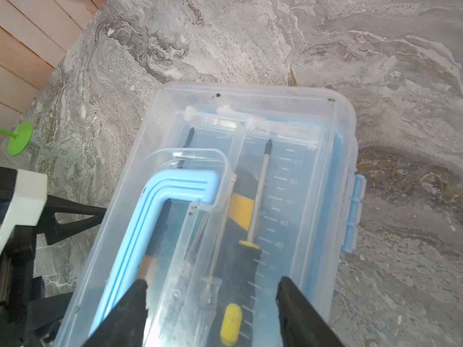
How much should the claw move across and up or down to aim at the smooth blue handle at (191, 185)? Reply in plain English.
Move 0.4 inches left and 0.3 inches up to align with the smooth blue handle at (191, 185).
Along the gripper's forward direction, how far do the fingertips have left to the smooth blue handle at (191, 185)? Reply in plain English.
Approx. 2.7 inches.
